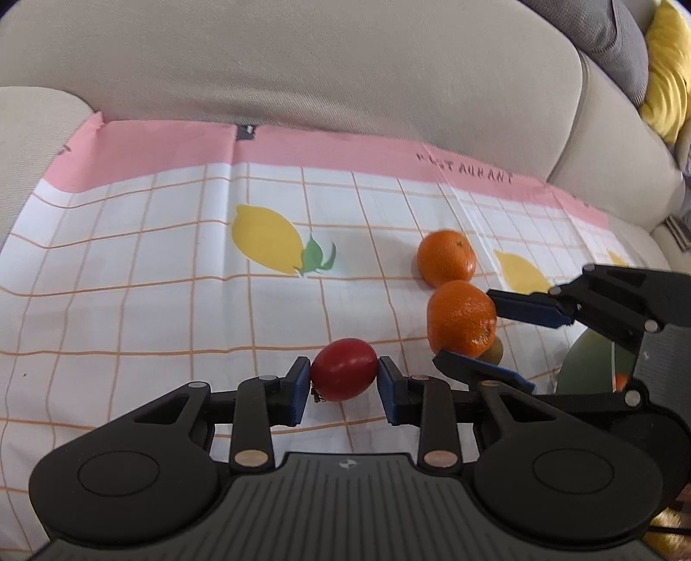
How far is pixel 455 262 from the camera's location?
223mm

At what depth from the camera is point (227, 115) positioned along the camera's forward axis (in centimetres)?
31.7

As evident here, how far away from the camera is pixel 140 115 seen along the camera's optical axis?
28.7 centimetres

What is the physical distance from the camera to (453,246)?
8.86 inches

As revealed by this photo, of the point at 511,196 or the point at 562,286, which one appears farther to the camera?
the point at 511,196

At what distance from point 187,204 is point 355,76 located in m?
0.251

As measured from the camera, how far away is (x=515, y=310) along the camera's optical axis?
0.167 m

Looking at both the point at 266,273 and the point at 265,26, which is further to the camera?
the point at 265,26

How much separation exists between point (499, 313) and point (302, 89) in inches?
12.56

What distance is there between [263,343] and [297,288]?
0.046 metres

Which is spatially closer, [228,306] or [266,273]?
[228,306]

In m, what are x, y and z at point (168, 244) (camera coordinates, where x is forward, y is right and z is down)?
(0.202, -0.126, -0.031)

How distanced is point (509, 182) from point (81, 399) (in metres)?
0.509

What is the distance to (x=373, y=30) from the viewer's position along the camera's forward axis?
28.9 cm

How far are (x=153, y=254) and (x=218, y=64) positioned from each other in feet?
0.786

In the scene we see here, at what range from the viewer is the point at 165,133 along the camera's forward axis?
27.2 cm

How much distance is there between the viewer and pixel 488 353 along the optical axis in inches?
8.11

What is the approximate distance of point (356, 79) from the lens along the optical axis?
32.7 cm

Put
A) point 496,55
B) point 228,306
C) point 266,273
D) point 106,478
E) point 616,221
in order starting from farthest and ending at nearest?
point 616,221 > point 496,55 > point 266,273 > point 228,306 > point 106,478

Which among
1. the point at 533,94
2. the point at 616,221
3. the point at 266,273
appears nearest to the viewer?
the point at 266,273

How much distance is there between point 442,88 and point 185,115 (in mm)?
324

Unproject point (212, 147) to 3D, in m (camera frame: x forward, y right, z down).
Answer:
(0.263, -0.126, -0.132)

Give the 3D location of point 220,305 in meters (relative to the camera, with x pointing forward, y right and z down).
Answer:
(0.188, -0.078, 0.010)
